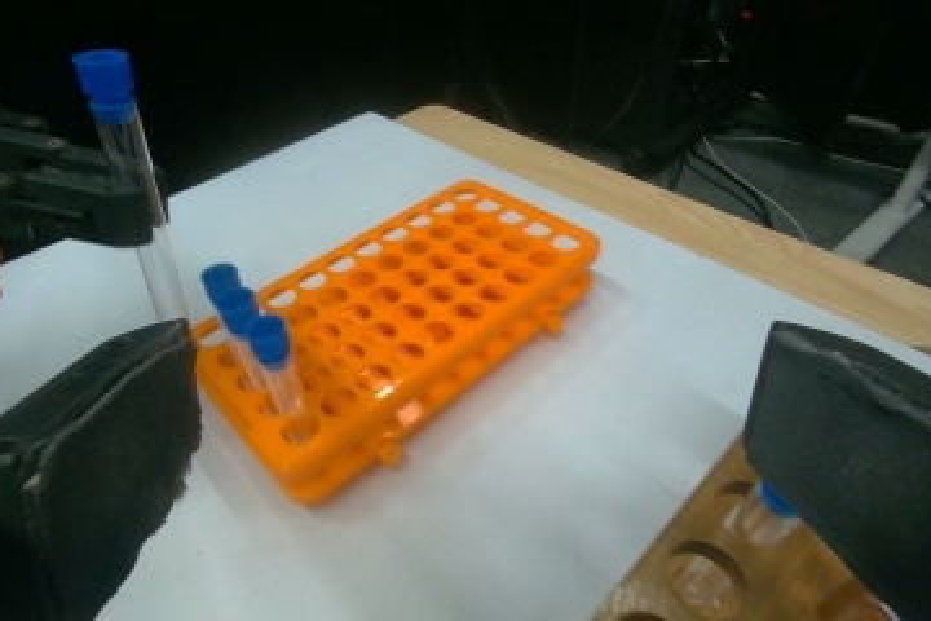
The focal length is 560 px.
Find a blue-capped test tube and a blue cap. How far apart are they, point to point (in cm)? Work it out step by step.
Blue-capped test tube: at (234, 298), depth: about 23.5 cm
Blue cap: at (107, 84), depth: about 17.9 cm
Difference across the image: about 7.2 cm
Depth difference = 23.5 - 17.9 = 5.6 cm
Distance = sqrt(difference across the image^2 + depth difference^2) = sqrt(7.2^2 + 5.6^2) = 9.1 cm
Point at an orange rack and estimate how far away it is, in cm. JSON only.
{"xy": [422, 301], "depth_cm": 32.5}
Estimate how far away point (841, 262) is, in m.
0.424
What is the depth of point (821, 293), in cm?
40.1
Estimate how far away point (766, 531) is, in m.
0.174
